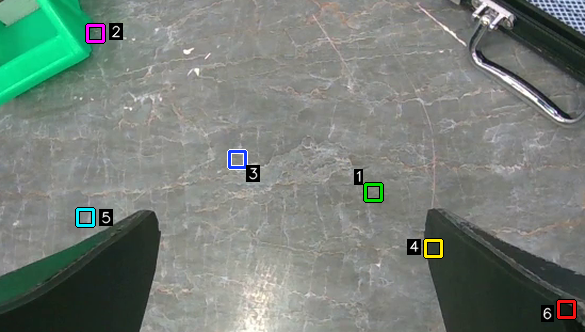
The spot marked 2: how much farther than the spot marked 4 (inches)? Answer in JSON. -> {"value_in": 12.8}
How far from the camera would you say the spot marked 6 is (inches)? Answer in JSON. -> {"value_in": 2.9}
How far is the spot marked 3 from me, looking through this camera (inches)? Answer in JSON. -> {"value_in": 15.2}
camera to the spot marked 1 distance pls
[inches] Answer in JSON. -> {"value_in": 13.7}
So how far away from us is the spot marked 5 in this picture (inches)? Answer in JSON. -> {"value_in": 16.1}
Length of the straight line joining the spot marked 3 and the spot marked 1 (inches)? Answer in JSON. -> {"value_in": 4.6}
